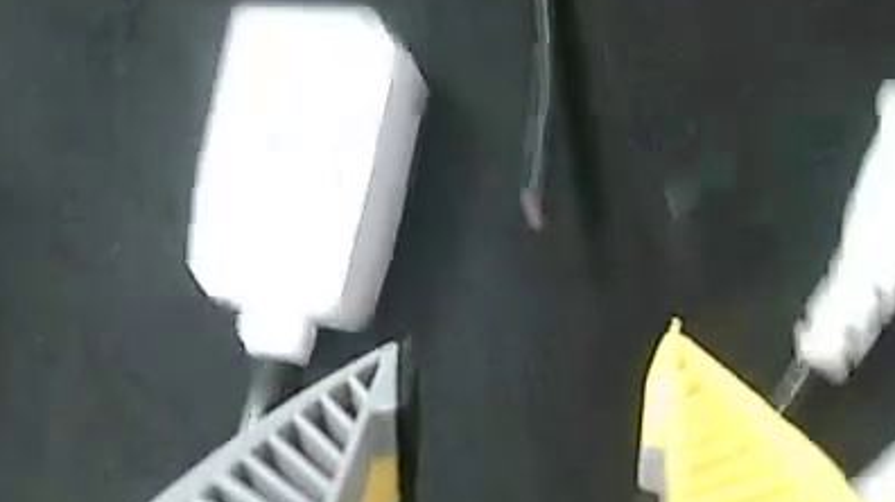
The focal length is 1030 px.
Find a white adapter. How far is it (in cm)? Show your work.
Location: (319, 93)
Opposite edges: (264, 358), (337, 8)
Apparent size = √((337 − 264)² + (358 − 8)²) = 358 px
True size ≈ 6.1 cm
Distance from the camera = focal length × true size / apparent size = 1030 × 6.1 / 358 = 17.6 cm
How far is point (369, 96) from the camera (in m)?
0.172
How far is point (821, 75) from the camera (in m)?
0.173
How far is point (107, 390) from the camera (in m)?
0.189
